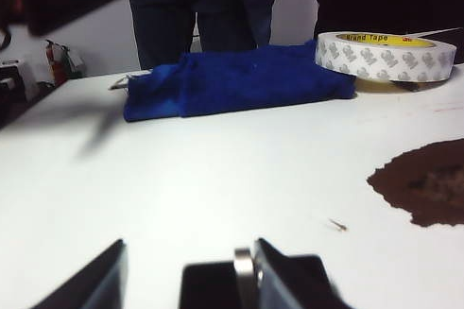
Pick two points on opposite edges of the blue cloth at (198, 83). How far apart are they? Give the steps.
Actual size ≈ 20.0 cm
Edge pixels: (128, 91), (326, 69)
Apparent size = sqrt((326 - 128)^2 + (91 - 69)^2) = 199 px
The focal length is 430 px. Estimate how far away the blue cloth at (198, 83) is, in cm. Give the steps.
Distance from the camera = focal length * actual size / apparent size = 430 * 20.0 / 199 = 43.2 cm
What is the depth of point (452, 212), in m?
0.208
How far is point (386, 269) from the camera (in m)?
0.179
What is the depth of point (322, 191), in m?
0.237
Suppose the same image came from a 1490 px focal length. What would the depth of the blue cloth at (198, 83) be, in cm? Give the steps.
Distance from the camera = focal length * actual size / apparent size = 1490 * 20.0 / 199 = 149.7 cm
